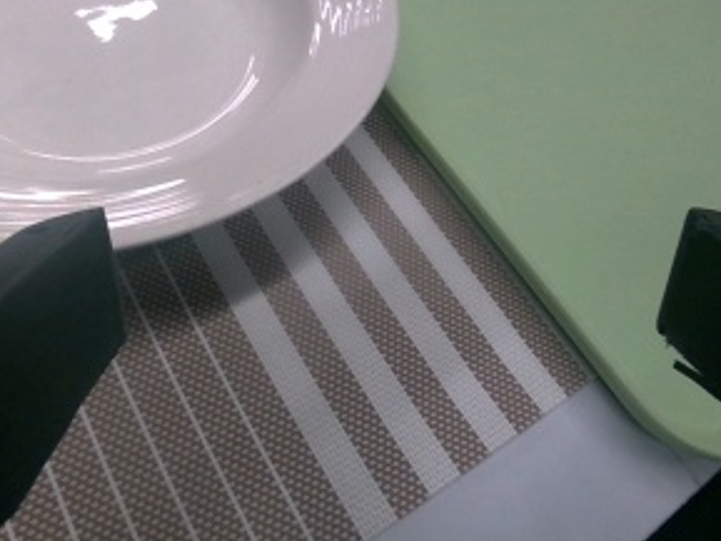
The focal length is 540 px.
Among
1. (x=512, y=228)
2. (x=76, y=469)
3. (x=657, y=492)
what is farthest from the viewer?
(x=512, y=228)

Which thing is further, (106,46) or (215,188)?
(106,46)

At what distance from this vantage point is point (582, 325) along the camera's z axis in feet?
0.580

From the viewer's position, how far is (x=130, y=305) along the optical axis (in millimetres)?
168

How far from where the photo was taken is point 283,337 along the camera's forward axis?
6.73 inches

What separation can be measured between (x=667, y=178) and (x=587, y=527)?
14.7 cm

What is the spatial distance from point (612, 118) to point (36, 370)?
9.51 inches

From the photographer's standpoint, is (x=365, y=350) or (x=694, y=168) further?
(x=694, y=168)

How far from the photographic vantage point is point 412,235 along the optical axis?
196mm

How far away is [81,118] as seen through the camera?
190 millimetres

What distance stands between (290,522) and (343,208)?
105mm

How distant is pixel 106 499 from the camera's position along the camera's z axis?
0.142 m

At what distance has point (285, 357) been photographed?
0.168m

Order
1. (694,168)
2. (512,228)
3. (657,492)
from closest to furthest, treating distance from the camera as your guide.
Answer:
(657,492), (512,228), (694,168)

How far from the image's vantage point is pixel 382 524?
15.1cm

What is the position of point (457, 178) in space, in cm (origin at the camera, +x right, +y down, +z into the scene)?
(3.6, -3.4, 19.9)

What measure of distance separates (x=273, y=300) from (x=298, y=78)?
0.252ft

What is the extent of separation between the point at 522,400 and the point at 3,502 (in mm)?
147

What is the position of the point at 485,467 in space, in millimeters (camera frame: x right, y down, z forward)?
(38, 60, 163)

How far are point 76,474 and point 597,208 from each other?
7.88 inches

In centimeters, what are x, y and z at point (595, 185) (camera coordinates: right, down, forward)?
(9.4, -3.4, 21.9)

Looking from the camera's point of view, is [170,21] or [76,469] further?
[170,21]

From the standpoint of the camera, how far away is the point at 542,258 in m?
0.198
